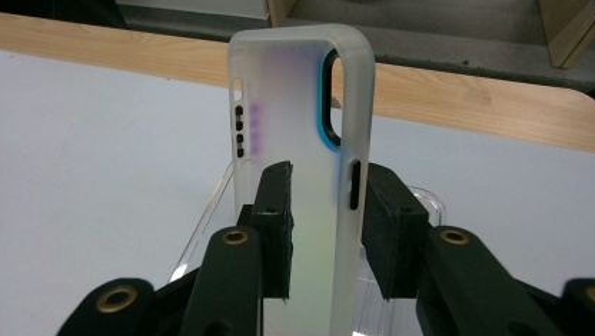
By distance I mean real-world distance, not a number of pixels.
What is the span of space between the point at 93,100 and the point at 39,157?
7.1cm

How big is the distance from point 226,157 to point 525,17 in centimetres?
171.9

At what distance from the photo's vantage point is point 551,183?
0.212m

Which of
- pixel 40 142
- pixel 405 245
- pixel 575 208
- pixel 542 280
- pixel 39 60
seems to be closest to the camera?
pixel 405 245

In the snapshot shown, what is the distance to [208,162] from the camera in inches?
9.63

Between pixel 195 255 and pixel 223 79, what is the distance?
20.2 centimetres

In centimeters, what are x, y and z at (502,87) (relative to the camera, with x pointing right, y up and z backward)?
(19.8, 7.8, -29.8)

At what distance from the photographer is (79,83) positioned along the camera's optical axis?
1.036 feet

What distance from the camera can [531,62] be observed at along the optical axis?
1225mm

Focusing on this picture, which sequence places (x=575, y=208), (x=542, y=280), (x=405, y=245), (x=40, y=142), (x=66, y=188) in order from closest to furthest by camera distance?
(x=405, y=245) < (x=542, y=280) < (x=575, y=208) < (x=66, y=188) < (x=40, y=142)

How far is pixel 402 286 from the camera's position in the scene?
0.073 m

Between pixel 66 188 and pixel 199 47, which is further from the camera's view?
pixel 199 47

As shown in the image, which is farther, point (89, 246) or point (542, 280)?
point (89, 246)

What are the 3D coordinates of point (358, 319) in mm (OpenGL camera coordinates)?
(34, -84, -171)

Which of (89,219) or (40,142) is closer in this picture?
(89,219)

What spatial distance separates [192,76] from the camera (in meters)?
0.342

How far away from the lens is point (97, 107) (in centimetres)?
29.2

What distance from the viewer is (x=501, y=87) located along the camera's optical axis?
0.298 m

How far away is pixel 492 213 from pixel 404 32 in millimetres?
1397

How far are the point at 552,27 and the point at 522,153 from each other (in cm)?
148.0

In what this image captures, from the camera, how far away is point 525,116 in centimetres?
27.5

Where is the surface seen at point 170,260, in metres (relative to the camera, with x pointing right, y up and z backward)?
(-0.082, -0.060, -0.200)

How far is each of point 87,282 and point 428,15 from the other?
166.7 cm
